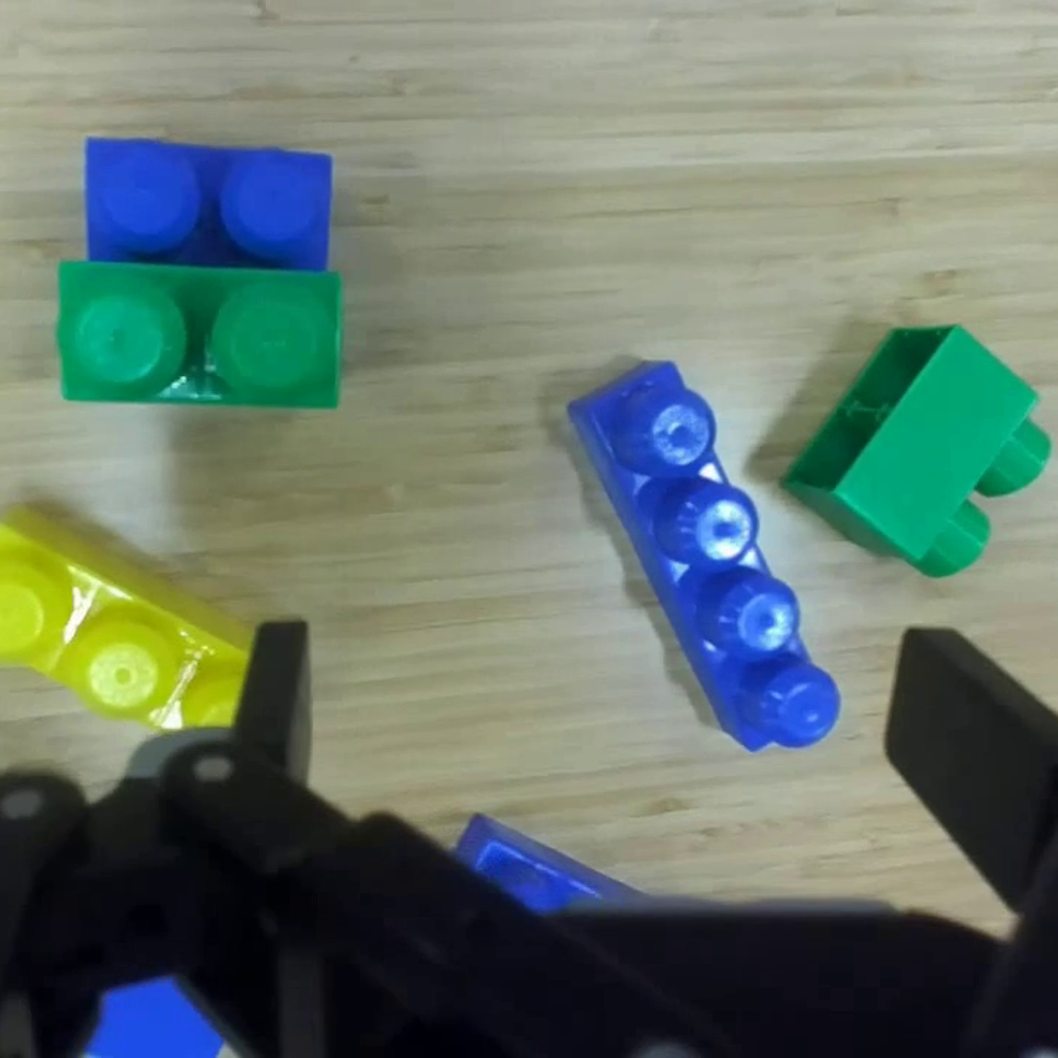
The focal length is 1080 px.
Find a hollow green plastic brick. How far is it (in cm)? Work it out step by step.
Location: (932, 438)
Endpoints: (861, 543), (997, 359)
Apparent size = √((997 − 861)² + (543 − 359)²) = 229 px
Real size ≈ 6.8 cm
Depth = focal length × real size / apparent size = 1080 × 6.8 / 229 = 32.1 cm
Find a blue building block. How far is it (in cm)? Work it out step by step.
Location: (645, 420)
Endpoints: (622, 376), (800, 747)
Apparent size = √((800 − 622)² + (747 − 376)²) = 411 px
Real size ≈ 12.8 cm
Depth = focal length × real size / apparent size = 1080 × 12.8 / 411 = 33.6 cm
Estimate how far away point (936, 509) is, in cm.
33.8
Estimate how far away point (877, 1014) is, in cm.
8.4
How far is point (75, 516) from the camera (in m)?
0.320
